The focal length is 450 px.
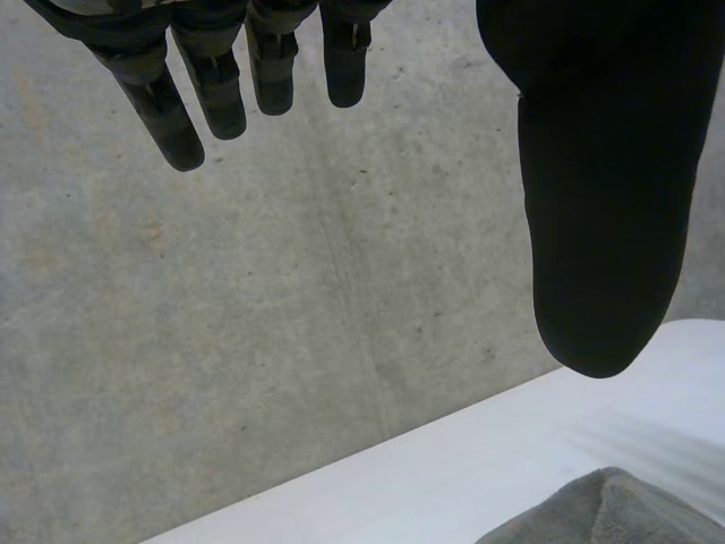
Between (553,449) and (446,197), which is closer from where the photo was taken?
(553,449)

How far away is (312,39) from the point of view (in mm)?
687

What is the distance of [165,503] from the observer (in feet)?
2.050

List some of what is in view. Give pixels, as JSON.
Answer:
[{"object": "towel", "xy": [612, 516]}]

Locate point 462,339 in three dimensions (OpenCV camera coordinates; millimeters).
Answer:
(169, 109, 759)

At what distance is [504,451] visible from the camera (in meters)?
0.601

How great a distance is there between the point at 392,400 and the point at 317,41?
1.908 feet

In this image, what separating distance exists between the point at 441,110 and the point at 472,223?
0.653 feet

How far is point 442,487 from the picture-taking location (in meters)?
0.565

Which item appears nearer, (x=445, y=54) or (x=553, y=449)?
(x=553, y=449)

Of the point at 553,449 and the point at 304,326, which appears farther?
the point at 304,326

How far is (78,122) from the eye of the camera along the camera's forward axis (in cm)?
59.4

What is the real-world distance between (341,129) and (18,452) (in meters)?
0.633

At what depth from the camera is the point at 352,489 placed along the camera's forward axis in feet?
2.015

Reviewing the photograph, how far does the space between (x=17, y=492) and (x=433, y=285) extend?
649 mm

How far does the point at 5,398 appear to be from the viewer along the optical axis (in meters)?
0.571

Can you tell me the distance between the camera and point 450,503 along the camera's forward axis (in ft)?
1.750

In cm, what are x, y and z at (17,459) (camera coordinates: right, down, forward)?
(-45.1, 24.0, 57.5)
